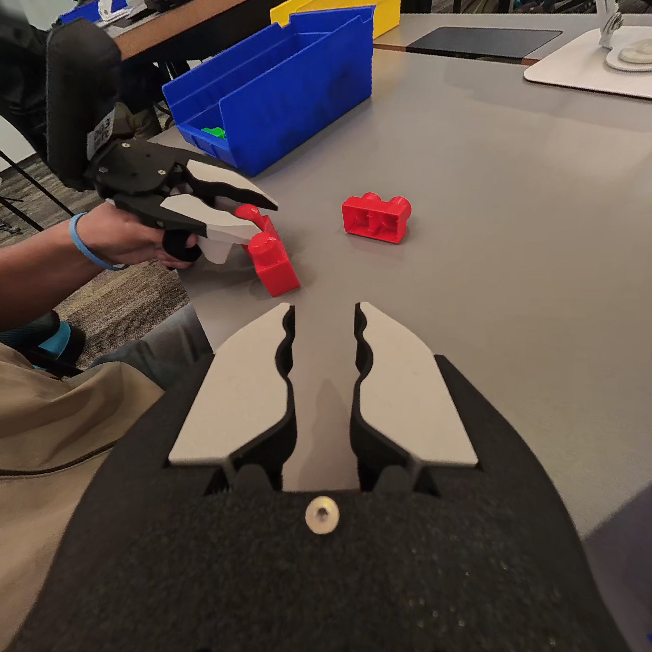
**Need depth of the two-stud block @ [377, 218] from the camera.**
27.8 cm

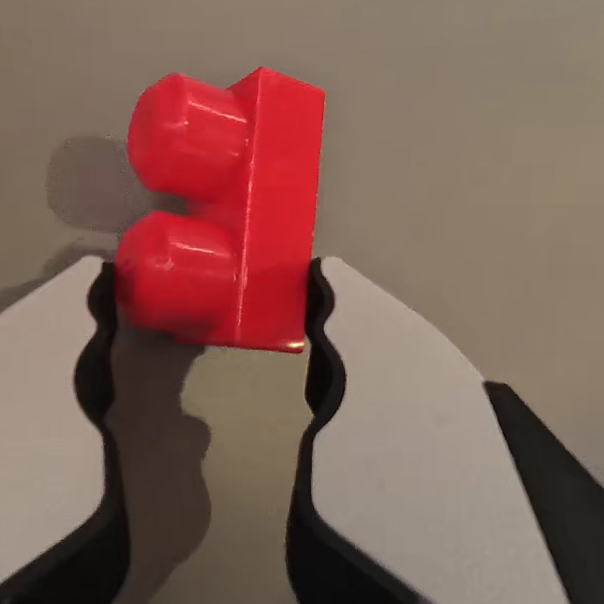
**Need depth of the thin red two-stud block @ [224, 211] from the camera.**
13.9 cm

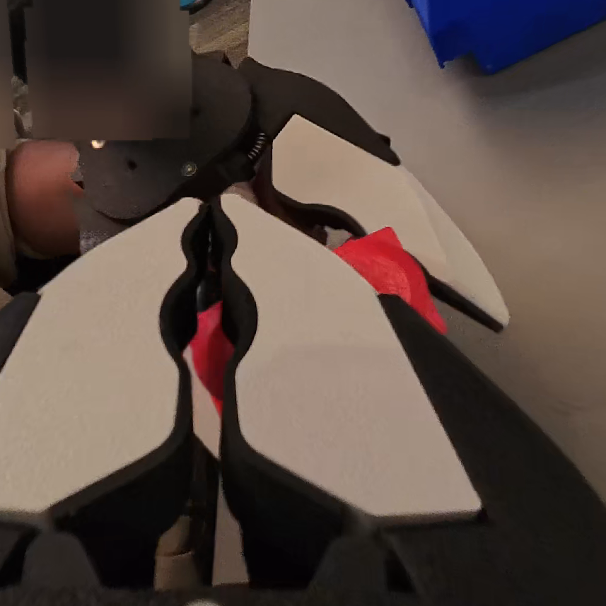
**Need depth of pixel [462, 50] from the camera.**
30.4 cm

